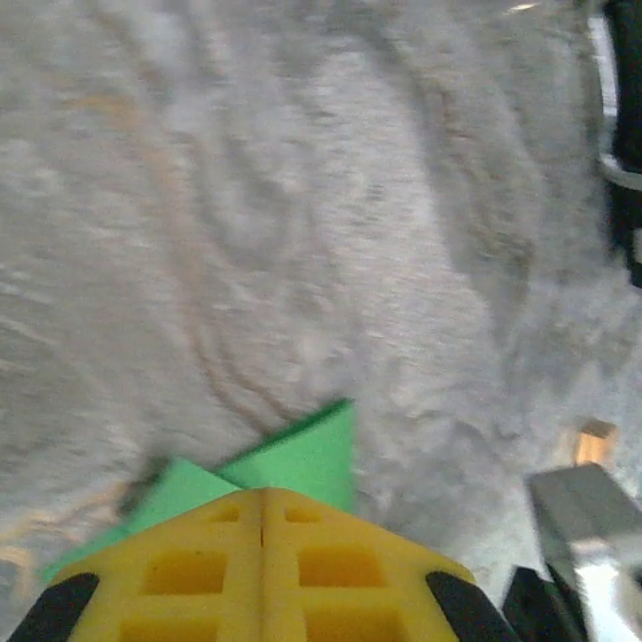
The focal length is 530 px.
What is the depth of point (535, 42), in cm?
20.4
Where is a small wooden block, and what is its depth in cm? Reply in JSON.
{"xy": [597, 438], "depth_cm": 34.5}
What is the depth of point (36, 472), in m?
0.103
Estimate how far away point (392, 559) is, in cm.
6.6
